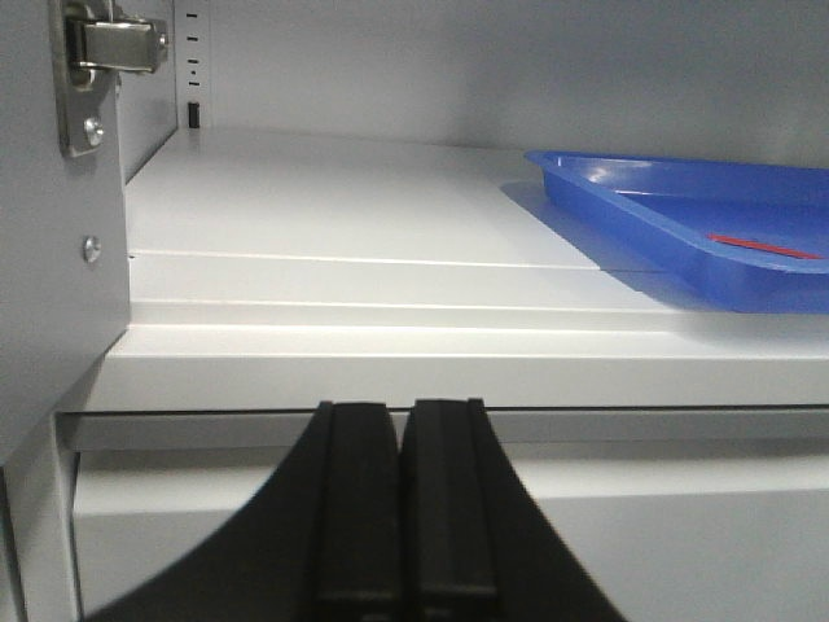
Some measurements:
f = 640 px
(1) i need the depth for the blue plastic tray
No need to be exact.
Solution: 17 inches.
